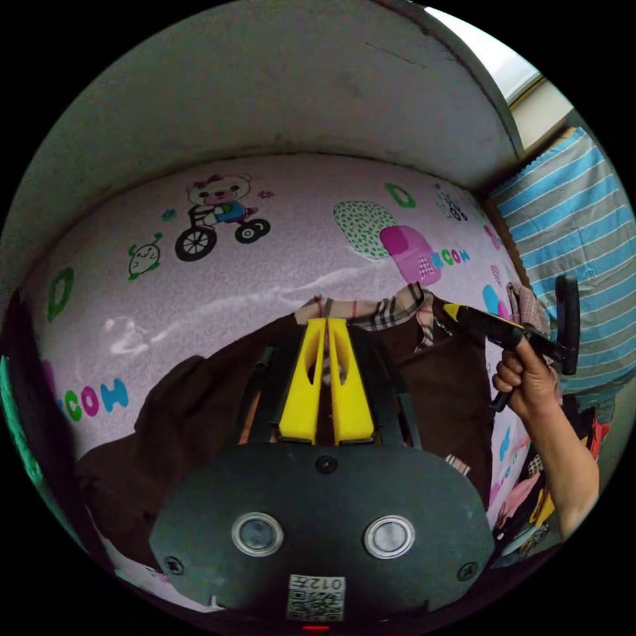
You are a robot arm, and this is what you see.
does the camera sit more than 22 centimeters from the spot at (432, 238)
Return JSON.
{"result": true}
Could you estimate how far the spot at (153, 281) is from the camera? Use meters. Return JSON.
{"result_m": 0.169}
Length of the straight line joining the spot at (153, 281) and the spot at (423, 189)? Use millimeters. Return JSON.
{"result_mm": 671}
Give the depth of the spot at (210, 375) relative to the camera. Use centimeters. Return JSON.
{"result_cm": 15.6}
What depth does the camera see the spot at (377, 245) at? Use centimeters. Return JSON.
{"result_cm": 28.0}
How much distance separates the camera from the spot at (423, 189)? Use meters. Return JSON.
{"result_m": 0.422}
